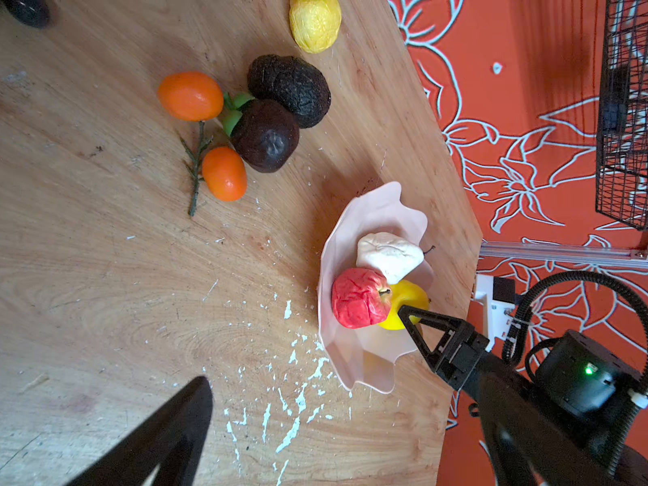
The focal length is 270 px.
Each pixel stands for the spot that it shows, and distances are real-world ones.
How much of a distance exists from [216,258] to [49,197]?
0.12 meters

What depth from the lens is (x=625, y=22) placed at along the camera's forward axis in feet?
1.03

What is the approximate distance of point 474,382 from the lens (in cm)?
30.1

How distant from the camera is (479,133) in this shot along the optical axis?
1.845 feet

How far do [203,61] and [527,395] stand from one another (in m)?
0.45

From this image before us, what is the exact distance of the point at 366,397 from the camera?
17.26 inches

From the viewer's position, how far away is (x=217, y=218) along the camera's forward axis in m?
0.26

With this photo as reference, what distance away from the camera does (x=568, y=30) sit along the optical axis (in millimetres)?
364

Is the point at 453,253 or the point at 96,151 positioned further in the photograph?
the point at 453,253

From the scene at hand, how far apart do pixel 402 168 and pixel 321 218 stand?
0.725ft

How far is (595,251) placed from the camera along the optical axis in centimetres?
69.4

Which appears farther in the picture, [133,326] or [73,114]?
[133,326]

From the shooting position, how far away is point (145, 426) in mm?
74

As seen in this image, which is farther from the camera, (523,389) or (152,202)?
(523,389)

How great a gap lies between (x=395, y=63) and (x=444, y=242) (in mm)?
379

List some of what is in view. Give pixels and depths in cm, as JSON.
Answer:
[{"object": "apple", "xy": [358, 298], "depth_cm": 31.7}, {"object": "bowl", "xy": [372, 211], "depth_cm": 37.7}, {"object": "pear", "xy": [388, 256], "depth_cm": 35.0}, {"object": "lemon", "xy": [315, 23], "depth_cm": 27.4}, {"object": "yellow fruit", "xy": [408, 296], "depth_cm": 37.2}]

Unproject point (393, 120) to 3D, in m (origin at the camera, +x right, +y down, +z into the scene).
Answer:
(0.121, -0.198, 0.458)

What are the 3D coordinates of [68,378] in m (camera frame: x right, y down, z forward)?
(-0.170, 0.084, 0.198)
